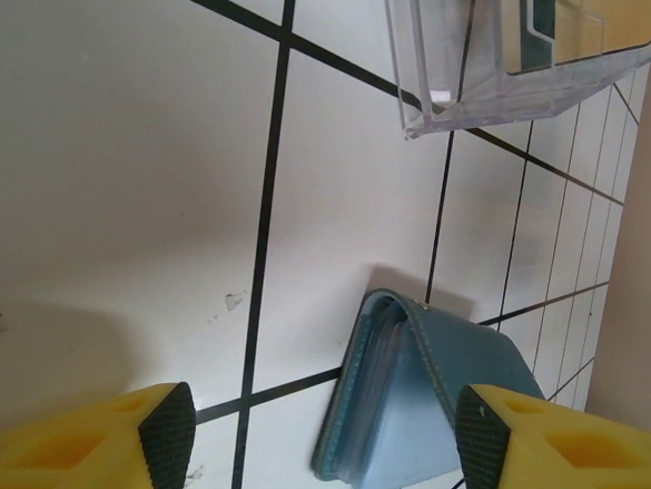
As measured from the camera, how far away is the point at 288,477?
0.471 ft

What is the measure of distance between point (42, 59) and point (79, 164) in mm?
19

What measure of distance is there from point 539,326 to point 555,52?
9.66 inches

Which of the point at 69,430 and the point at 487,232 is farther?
the point at 487,232

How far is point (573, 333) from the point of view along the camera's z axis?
17.89 inches

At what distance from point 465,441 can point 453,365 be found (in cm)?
6.1

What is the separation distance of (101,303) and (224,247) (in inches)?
1.24

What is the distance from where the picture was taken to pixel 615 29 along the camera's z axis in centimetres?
15.9

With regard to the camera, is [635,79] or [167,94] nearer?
[167,94]

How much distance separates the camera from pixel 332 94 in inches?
5.14

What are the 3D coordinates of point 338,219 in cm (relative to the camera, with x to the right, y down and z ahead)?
(0.4, -0.8, 14.2)

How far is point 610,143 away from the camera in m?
0.442

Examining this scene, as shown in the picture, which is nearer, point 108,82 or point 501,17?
point 108,82

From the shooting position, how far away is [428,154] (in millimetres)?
178

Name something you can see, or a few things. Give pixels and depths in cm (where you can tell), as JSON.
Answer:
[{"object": "yellow-tan card", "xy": [610, 8], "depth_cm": 15.6}, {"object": "clear tray", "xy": [454, 86]}]

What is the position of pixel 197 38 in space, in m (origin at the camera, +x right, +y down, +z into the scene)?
(-0.028, -0.045, 0.096)

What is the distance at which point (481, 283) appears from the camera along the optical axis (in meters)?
0.242

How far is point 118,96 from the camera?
0.085 meters
